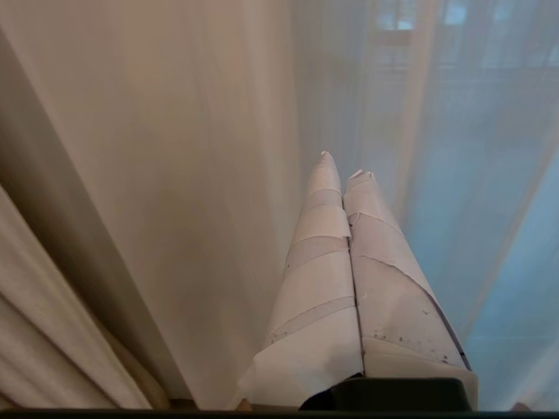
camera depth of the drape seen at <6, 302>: 597 millimetres.
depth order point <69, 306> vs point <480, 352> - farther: Point <480, 352>.
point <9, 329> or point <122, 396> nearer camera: Point <9, 329>.
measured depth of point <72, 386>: 720 millimetres.
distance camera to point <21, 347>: 631 millimetres.
